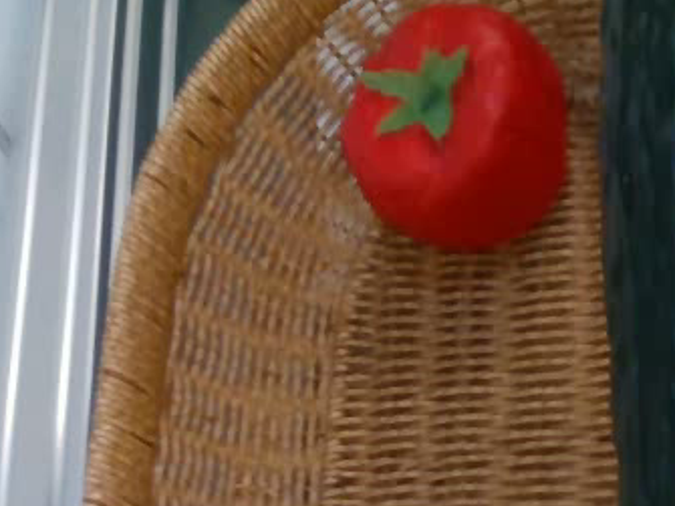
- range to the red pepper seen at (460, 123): 38.2 cm
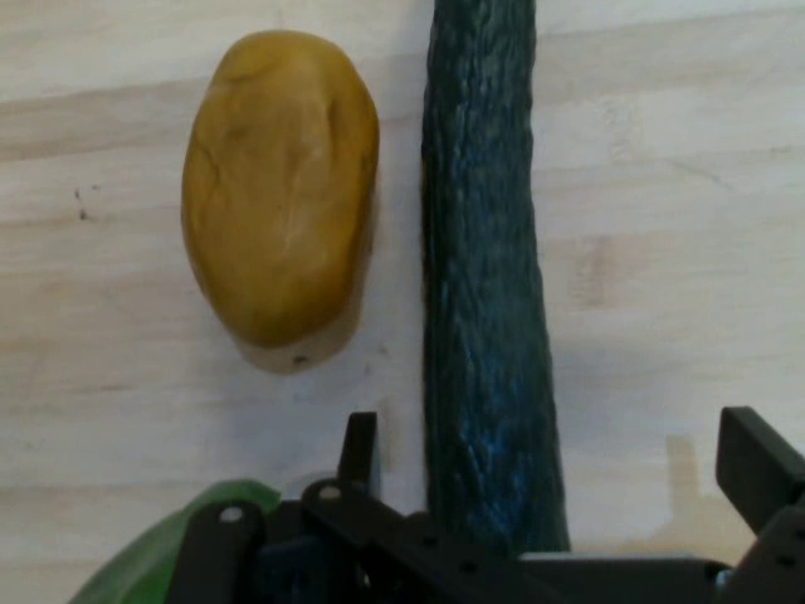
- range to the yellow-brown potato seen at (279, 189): 20.4 cm
